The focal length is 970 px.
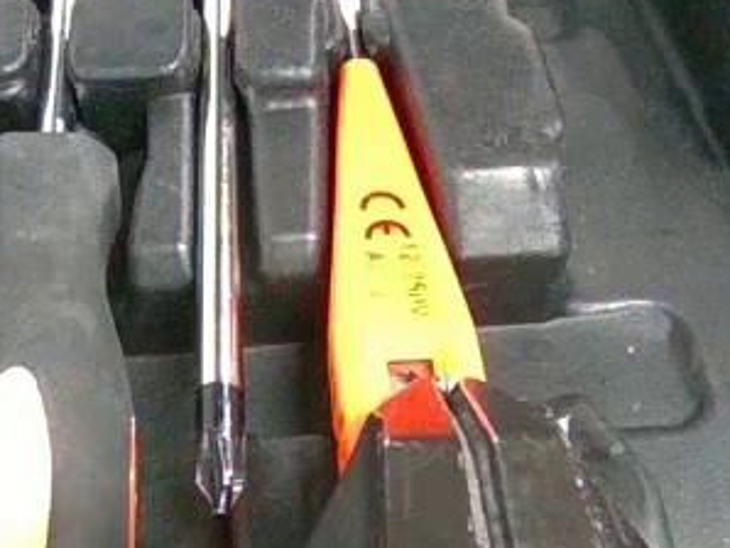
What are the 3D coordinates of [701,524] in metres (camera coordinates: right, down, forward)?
(0.040, 0.030, 0.113)

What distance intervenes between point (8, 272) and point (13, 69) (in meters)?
0.036

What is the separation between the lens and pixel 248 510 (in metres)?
0.099

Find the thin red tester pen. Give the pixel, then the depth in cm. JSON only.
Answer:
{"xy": [383, 253], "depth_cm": 11.5}

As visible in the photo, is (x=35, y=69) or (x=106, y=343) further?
(x=35, y=69)

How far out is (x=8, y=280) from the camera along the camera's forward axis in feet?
0.357

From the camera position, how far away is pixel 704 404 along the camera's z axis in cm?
12.2

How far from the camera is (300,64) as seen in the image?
0.438 feet

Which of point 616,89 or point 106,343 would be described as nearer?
point 106,343

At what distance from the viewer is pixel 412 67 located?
5.25 inches

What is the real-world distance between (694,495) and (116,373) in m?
0.070

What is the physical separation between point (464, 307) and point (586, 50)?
0.074 metres

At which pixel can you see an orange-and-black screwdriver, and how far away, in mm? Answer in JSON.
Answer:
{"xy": [15, 512], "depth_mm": 90}

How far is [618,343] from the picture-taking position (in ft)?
0.420

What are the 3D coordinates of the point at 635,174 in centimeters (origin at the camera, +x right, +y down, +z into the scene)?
(4.0, -1.5, 14.6)

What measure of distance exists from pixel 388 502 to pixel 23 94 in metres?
0.091

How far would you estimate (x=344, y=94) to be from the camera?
134 mm

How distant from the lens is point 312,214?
0.402ft
